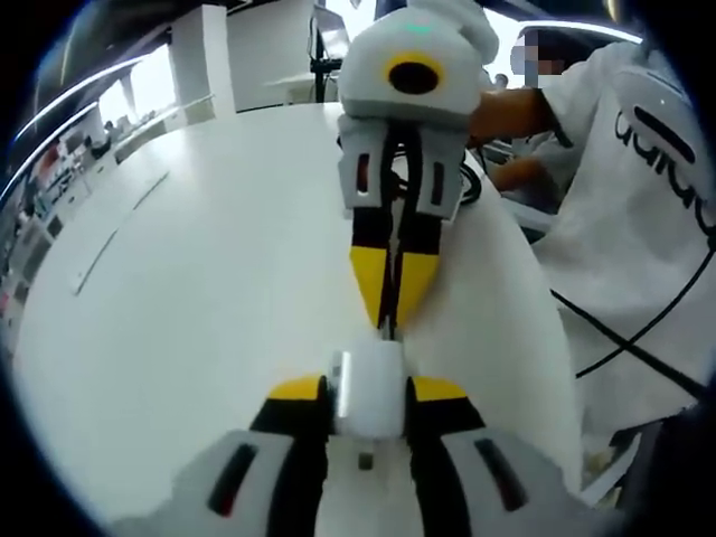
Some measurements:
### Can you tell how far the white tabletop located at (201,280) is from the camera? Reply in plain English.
Somewhere near 0.165 meters.

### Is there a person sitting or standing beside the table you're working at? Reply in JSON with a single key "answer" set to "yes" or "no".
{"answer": "yes"}

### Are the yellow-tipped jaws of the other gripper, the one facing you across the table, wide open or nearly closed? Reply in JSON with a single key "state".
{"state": "nearly closed"}

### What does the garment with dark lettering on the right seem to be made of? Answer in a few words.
White fabric

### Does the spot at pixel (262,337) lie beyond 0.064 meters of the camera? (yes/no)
Yes.

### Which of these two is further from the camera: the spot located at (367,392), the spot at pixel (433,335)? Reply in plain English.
The spot at pixel (433,335) lies farther out.

